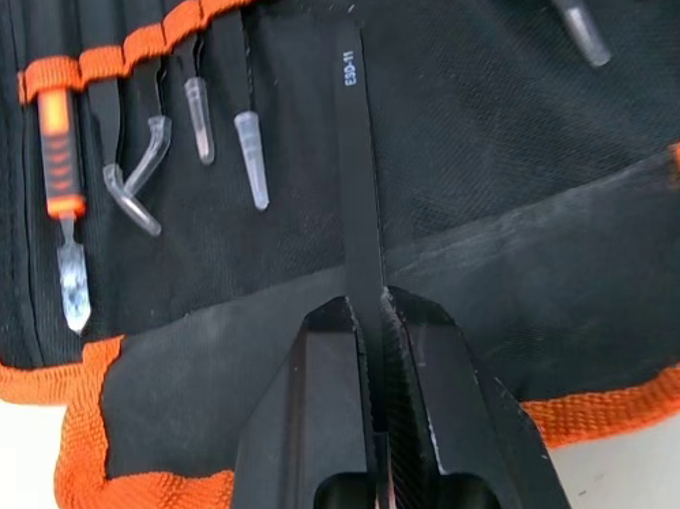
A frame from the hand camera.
From this vantage point, how far off is the slim black tweezer seen at (x=356, y=174)?
4.6 inches
In three-dimensional space, how far apart are the slim black tweezer seen at (x=356, y=174) and pixel (x=153, y=3)?
3.5 inches
Depth of pixel (x=113, y=438) from the viewer?
4.8 inches
Which is nearer in depth, pixel (x=499, y=101) or pixel (x=93, y=31)?
Pixel (x=499, y=101)
Could you work out the distance between pixel (x=93, y=31) and pixel (x=192, y=177)?
2.5 inches
Pixel (x=153, y=3) is how far from the camera?
6.1 inches
closest to cam between pixel (x=465, y=121) and pixel (x=192, y=177)?
Pixel (x=465, y=121)
What is the depth value of pixel (x=672, y=36)?
4.3 inches
